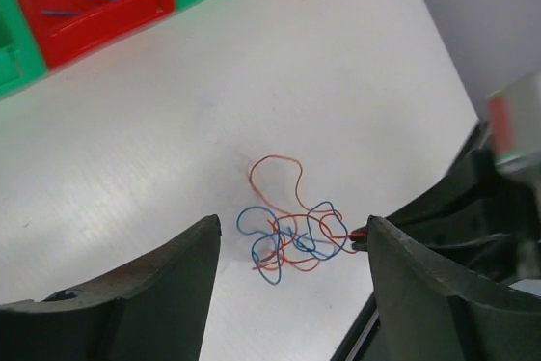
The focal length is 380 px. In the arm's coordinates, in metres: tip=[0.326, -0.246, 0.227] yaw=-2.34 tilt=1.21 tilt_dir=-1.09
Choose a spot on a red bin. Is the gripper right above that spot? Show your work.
Red bin: pixel (130, 15)
Spot straight below the gripper: (130, 242)
Gap right in the picture ~ -0.028 m
Gap up in the picture ~ 0.174 m
Picture right, in the arm's axes = (cos(yaw), sin(yaw)) = (cos(-2.34), sin(-2.34)) = (-0.696, -0.718)
Picture up, in the arm's axes = (-sin(yaw), cos(yaw)) = (0.718, -0.696)
Move = gap right * picture right + gap up * picture up = -0.028 * (-0.696, -0.718) + 0.174 * (0.718, -0.696) = (0.144, -0.101) m
Target = tip + move = (0.326, -0.246) + (0.144, -0.101) = (0.470, -0.347) m
Distance to move = sqrt(0.144**2 + (-0.101)**2) = 0.176 m
Lined up (within 0.02 m)? 0.176 >= 0.02, so no
